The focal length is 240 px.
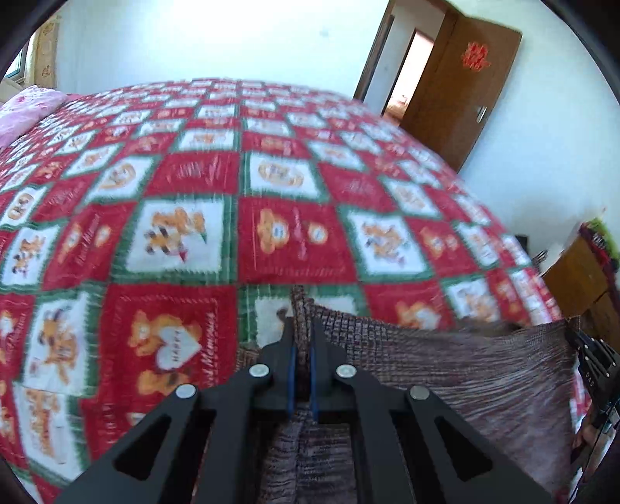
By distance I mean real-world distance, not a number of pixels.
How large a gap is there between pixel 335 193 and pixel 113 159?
299 millimetres

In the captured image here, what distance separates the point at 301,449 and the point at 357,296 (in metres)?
0.115

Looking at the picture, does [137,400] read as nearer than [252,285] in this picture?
Yes

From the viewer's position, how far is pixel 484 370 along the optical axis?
0.145 m

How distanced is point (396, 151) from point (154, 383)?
1.724ft

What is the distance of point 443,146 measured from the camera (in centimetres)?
153.6

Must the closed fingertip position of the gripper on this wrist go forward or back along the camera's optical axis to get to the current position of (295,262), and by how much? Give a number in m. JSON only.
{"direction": "forward", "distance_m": 0.051}

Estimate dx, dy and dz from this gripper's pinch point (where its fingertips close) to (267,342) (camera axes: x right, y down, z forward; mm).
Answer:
(-21, 12, 6)

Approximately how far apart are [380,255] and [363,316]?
70 millimetres

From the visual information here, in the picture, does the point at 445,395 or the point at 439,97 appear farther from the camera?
the point at 439,97

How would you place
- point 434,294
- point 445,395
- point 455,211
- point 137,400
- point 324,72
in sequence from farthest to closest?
1. point 324,72
2. point 455,211
3. point 434,294
4. point 445,395
5. point 137,400

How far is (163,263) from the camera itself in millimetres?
150

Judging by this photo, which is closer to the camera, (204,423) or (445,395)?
(204,423)

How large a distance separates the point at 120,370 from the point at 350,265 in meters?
0.184

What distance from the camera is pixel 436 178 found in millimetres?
393

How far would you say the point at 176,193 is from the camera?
0.651ft

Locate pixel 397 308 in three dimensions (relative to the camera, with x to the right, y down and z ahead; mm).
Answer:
(75, 35, 178)

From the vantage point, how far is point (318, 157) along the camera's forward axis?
0.308m

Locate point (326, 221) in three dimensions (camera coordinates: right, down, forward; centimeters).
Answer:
(2.2, -4.0, 22.0)

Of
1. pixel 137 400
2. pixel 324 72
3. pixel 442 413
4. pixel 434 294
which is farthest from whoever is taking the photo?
pixel 324 72

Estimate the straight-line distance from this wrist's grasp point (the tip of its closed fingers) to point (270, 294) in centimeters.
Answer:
3.8

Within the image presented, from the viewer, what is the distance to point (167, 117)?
334 mm

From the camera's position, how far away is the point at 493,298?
218 millimetres

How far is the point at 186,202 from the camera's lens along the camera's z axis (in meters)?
0.194

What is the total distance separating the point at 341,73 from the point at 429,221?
5.668 feet

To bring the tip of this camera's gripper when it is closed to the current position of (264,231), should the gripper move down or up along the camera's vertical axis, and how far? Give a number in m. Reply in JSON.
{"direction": "up", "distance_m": 0.062}

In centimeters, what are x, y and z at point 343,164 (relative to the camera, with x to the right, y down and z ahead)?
(5.5, -13.9, 30.8)
